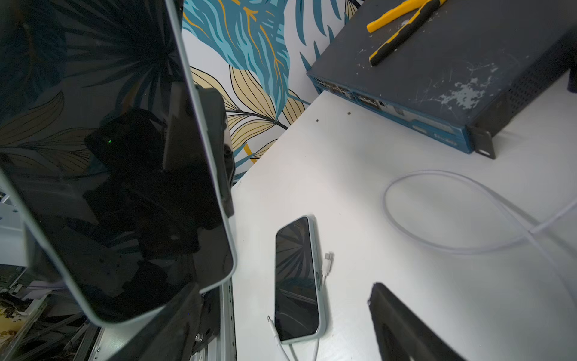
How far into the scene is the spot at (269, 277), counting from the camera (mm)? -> Its depth is about 321 mm.
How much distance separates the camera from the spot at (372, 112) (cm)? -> 36.5 cm or so.
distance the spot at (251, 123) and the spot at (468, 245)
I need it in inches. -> They're about 21.2 in apart.
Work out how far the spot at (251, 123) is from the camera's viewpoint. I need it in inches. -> It's 23.8 in away.
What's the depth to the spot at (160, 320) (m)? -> 0.071 m, roughly.
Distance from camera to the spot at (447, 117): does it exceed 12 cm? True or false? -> True
